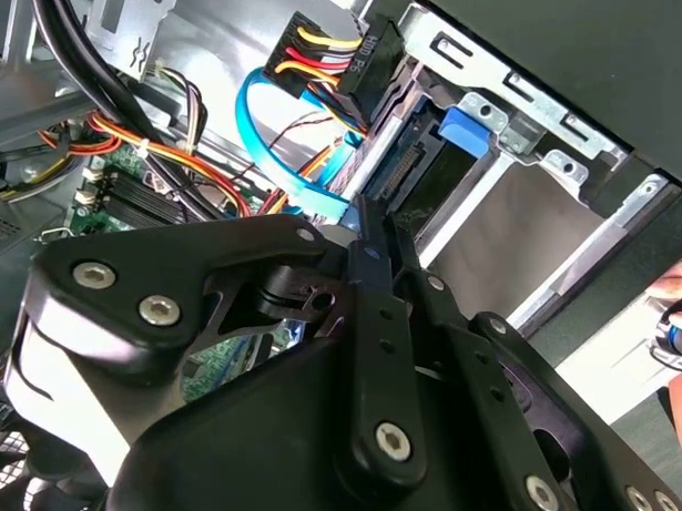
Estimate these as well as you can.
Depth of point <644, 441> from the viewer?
1629 millimeters

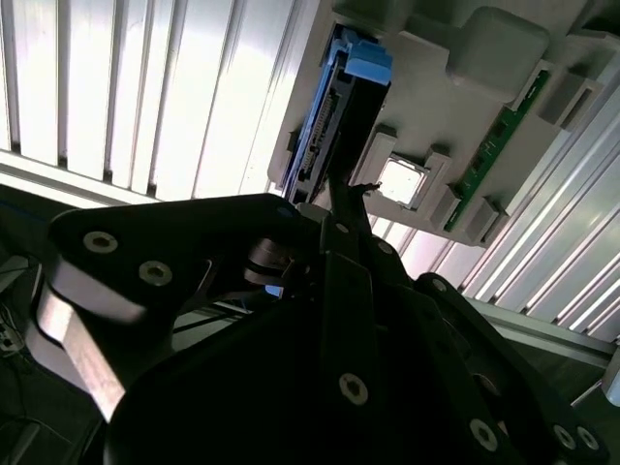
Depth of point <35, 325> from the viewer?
84 millimeters

